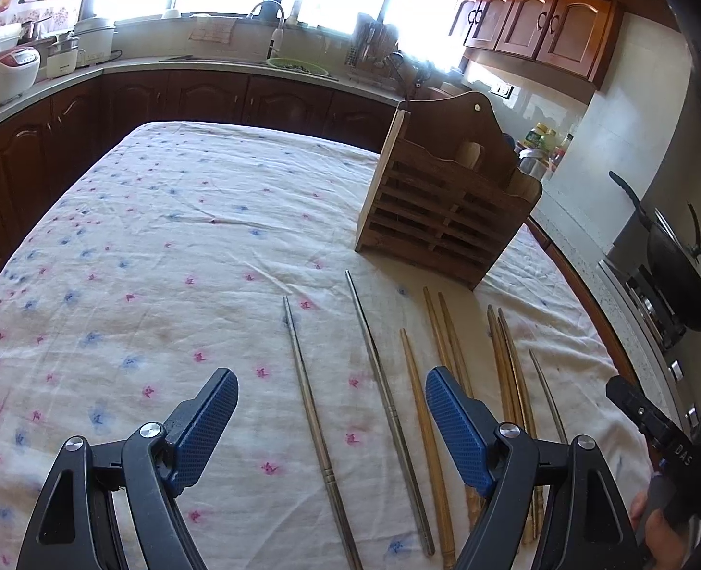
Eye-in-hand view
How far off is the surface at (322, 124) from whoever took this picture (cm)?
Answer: ~114.1 cm
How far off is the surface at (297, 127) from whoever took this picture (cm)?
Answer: ~113.3 cm
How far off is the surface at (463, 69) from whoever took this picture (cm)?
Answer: ~154.7 cm
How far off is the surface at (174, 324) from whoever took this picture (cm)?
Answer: ~16.4 cm
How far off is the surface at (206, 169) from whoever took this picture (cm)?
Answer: ~31.1 cm
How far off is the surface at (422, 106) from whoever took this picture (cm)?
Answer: ~24.0 cm
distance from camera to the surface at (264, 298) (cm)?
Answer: ~20.7 cm
